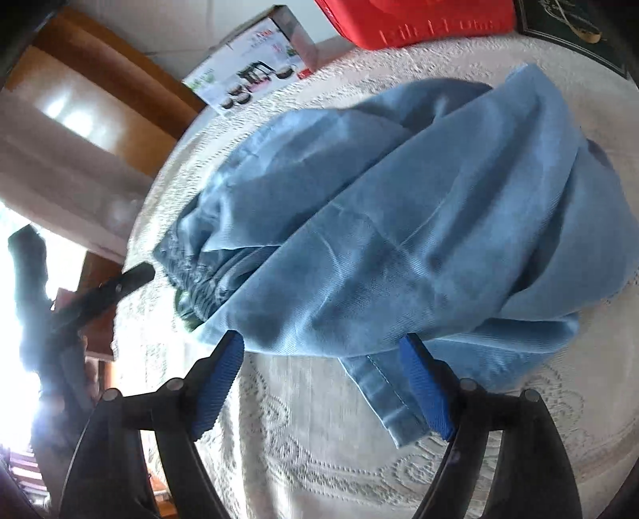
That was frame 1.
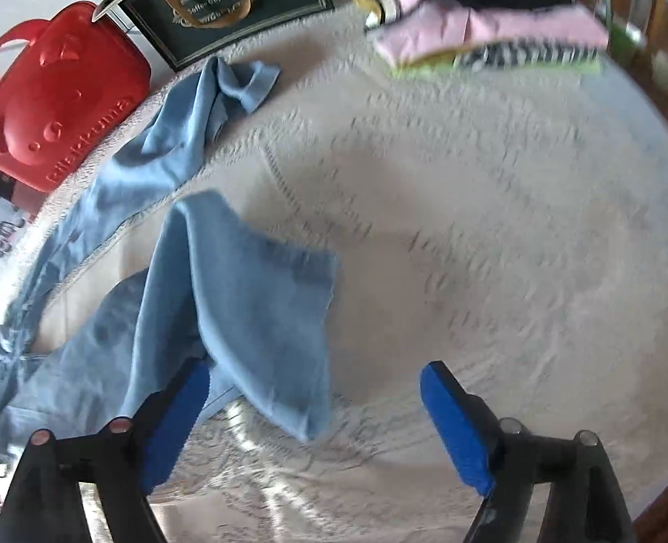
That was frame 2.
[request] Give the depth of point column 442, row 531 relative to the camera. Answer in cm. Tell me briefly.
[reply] 13.4 cm or so.
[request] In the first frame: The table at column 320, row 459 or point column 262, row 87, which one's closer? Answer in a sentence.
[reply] I'd say the table at column 320, row 459.
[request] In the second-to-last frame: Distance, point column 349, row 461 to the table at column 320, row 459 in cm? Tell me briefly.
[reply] roughly 2.6 cm
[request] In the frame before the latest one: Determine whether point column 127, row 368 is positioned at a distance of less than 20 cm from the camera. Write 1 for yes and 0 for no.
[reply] 0
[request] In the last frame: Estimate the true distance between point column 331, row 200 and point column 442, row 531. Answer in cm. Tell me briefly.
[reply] Looks like 24.6 cm.
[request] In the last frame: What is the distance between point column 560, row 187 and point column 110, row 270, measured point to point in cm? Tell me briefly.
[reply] Best guess: 43.2 cm.
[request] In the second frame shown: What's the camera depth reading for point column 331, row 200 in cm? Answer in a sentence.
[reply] It's about 22.7 cm away.
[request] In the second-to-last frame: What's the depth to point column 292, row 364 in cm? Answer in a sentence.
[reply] I'd say 20.1 cm.
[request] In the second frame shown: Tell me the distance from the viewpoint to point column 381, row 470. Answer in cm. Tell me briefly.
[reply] Approximately 16.0 cm.
